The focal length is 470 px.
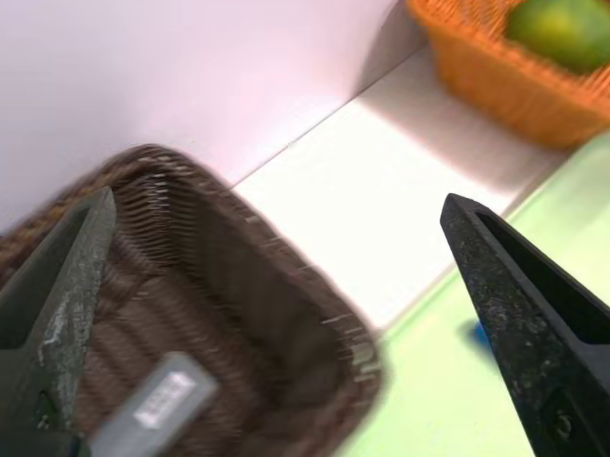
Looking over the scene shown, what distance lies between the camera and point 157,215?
0.976 ft

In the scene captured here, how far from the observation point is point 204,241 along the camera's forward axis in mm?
290

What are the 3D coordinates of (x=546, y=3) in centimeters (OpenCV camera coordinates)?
(18.6, -17.6, 38.9)

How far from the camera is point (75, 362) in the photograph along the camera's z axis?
85 millimetres

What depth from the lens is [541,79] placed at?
32.4cm

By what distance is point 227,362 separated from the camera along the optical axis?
0.304 metres

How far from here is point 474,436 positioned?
293 mm

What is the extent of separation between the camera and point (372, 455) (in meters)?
0.286

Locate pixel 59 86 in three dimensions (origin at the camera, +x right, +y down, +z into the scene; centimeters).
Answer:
(-11.7, -6.8, 20.8)

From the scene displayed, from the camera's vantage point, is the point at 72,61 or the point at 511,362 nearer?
the point at 511,362

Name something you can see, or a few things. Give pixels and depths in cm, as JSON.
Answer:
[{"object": "flat grey case", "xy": [153, 407], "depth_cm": 28.7}]

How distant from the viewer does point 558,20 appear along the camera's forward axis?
14.93 inches

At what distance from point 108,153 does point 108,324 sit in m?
0.124

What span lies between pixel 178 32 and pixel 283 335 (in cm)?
17.8

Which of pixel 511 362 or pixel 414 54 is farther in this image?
pixel 414 54

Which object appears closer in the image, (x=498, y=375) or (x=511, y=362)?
(x=511, y=362)

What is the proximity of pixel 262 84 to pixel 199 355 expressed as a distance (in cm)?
18.9
